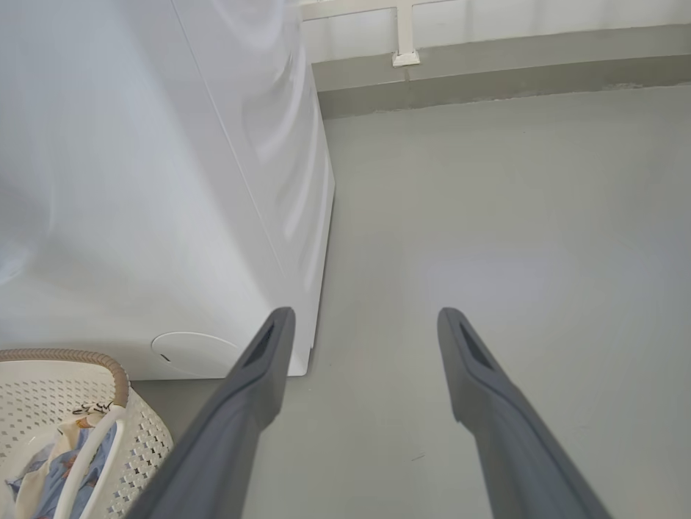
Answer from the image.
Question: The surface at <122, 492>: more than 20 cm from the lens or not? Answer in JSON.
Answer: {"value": true}

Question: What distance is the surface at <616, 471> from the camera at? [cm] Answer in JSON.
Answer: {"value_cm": 32.7}

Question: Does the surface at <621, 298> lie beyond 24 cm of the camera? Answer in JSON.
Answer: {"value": true}

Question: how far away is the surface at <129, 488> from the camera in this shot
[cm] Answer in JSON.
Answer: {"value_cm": 31.4}

